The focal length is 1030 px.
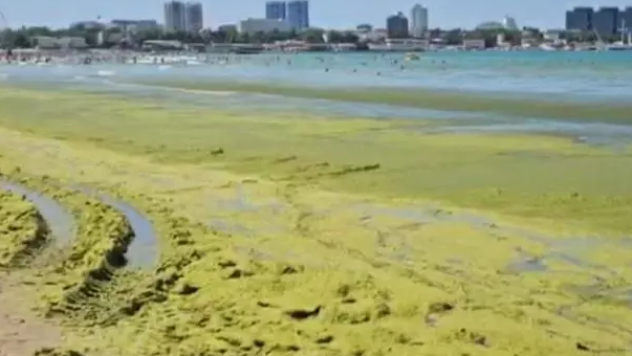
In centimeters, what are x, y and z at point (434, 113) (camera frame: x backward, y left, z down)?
(-3126, -359, -195)

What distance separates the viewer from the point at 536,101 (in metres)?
37.6

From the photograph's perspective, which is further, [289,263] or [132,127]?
[132,127]

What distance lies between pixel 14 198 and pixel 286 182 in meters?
4.16

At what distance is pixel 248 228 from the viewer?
39.4 ft

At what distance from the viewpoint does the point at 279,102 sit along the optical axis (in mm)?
39009

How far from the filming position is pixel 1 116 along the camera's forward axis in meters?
32.1

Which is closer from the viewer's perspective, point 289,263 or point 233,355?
point 233,355

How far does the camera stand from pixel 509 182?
1558cm

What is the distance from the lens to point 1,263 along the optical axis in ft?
32.2

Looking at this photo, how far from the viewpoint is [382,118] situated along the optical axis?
2932 cm

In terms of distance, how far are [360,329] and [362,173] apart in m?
9.41

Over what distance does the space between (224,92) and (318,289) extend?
39.8m

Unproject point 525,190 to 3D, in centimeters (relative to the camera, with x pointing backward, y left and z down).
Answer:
(-1482, -303, 18)

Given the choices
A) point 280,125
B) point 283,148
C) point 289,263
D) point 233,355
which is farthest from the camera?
point 280,125

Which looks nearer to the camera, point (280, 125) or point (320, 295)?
point (320, 295)

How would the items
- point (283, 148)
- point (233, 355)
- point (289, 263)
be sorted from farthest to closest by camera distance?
point (283, 148) → point (289, 263) → point (233, 355)

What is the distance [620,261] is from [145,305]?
15.5 ft

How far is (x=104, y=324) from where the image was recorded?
26.0 ft

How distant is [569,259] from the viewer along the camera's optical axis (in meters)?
10.3

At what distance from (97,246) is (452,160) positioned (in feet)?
30.1

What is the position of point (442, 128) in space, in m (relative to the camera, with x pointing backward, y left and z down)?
(-25.61, -3.15, -1.23)

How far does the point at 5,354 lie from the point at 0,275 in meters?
2.51
